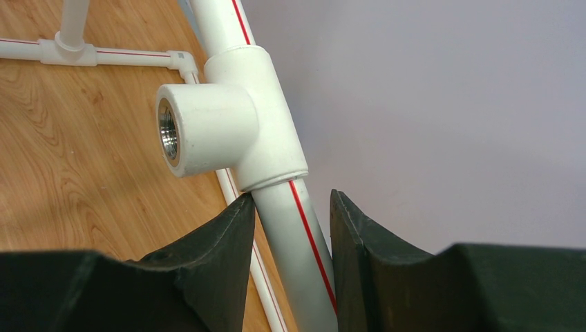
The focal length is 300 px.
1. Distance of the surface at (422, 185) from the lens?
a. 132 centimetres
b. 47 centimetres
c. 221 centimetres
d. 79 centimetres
b. 47 centimetres
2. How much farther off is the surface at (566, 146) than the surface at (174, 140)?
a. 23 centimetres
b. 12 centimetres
a. 23 centimetres
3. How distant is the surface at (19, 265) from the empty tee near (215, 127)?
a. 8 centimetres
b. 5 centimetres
a. 8 centimetres
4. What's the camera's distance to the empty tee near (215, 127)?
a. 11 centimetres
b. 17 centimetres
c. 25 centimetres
a. 11 centimetres
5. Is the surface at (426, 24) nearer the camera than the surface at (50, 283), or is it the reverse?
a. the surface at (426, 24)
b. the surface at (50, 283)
b. the surface at (50, 283)
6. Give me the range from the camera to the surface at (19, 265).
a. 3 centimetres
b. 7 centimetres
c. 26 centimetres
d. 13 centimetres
a. 3 centimetres
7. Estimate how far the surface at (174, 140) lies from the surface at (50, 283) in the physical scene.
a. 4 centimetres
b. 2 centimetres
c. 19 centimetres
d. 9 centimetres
d. 9 centimetres
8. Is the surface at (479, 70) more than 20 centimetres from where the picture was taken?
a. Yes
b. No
a. Yes
